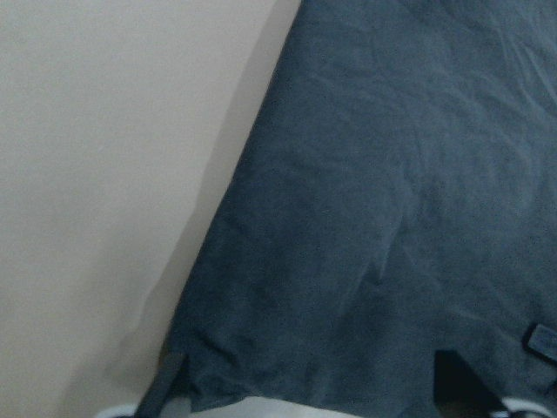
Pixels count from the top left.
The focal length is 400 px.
est. distance point (445,329) to point (13,302) (meters): 0.255
distance from camera to point (221,401) (meters): 0.205
point (13,302) distance from lens (meters): 0.170
point (363,30) or point (166,230) nearer camera: point (166,230)
camera range to point (445,329) (meters): 0.279
sensor-to-point (260,68) distance (meters): 0.251
true distance point (363,30) to point (221,401) (meters): 0.250
d(point (260,68), point (248,28)) (meters): 0.026
